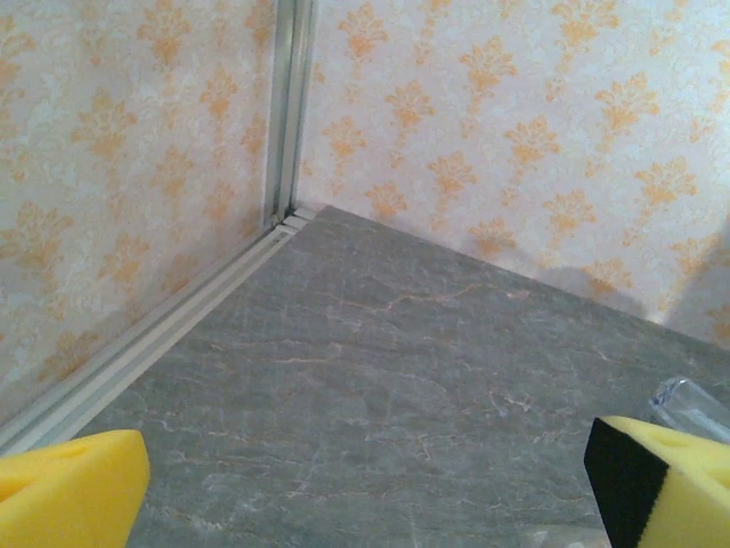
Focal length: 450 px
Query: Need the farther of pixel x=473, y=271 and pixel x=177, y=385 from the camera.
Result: pixel x=473, y=271
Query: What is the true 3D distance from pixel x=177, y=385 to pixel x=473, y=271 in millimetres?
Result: 363 mm
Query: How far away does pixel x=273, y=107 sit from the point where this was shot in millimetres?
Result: 546 mm
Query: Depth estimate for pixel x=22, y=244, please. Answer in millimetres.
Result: 310 mm
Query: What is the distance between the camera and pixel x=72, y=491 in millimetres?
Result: 74 mm
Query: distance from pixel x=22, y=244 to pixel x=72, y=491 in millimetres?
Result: 307 mm
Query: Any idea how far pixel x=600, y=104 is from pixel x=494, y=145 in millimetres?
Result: 110 mm
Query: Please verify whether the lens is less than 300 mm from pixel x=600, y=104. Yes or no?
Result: no
